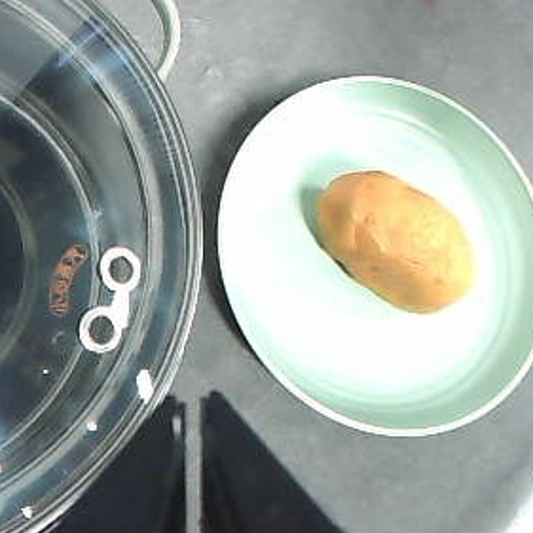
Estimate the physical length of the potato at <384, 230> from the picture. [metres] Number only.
0.093
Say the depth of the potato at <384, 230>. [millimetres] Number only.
448
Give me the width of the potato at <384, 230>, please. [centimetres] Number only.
5.8
